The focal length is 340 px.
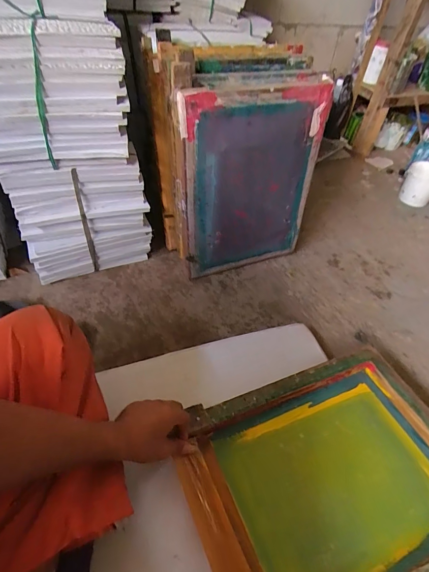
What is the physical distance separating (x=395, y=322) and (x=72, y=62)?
0.896m

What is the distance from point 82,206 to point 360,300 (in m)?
0.737

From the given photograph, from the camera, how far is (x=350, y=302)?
35.26 inches

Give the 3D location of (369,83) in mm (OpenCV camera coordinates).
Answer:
(591, -771, 1282)

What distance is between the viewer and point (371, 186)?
1288mm

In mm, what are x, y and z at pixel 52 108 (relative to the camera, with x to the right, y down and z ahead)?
(-291, -319, 605)

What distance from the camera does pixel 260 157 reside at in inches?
30.17

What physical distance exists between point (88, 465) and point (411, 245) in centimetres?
106.5

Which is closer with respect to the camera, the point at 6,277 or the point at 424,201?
the point at 6,277

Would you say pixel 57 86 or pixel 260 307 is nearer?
pixel 57 86

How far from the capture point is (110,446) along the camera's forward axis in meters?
0.462

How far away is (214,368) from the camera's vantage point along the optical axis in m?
0.686

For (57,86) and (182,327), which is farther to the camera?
(182,327)

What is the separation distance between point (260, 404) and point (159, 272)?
474mm

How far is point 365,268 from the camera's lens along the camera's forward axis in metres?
0.984

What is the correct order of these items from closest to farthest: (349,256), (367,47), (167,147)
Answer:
(167,147), (349,256), (367,47)

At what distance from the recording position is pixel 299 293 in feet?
2.955

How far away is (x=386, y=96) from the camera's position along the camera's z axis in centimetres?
121.3

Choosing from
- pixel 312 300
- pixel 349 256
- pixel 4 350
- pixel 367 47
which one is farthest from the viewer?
pixel 367 47

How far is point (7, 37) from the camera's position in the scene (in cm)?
53.6

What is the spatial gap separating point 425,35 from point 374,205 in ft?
2.279

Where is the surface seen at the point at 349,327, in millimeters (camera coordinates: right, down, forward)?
(336, 104, 840)

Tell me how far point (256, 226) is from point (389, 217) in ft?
1.858
